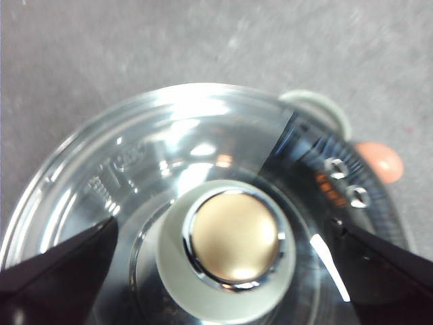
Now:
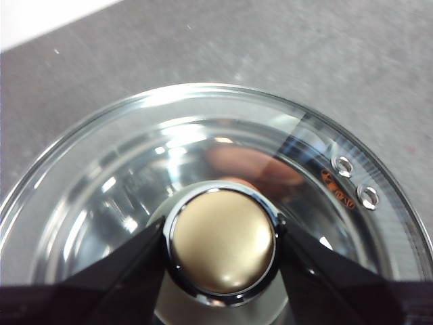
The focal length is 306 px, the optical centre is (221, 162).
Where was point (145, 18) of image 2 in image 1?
out of view
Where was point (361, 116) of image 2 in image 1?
[361, 93]
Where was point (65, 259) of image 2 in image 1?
hidden
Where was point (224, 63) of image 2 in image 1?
[218, 26]
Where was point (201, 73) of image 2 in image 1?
[192, 35]
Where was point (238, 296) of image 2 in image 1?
moved
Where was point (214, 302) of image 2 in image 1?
moved
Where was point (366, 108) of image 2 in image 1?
[366, 84]
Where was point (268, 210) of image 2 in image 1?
moved
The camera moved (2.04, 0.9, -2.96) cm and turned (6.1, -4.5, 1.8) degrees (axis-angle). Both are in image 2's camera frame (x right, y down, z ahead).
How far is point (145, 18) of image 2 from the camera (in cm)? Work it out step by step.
Same point in image 1: out of view, so can't triangulate
Depth ≈ 55.5 cm
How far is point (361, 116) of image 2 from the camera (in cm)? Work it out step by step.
Same point in image 1: (361, 93)
Lens distortion: small
Without the rotation = (361, 93) rotated by (-6.1, 4.5, -1.8) degrees = (386, 120)
Shift in x = 386 - 361 = 25 px
Pixels from centre = 386 - 221 = 165 px
Depth = (focal length * move right - pixels from centre * move ahead) / shift = (306 * 2.04 - 165 * (-2.96)) / 25 = (624.24 - (-488.4)) / 25 = 1112.64 / 25 = 44.5 cm
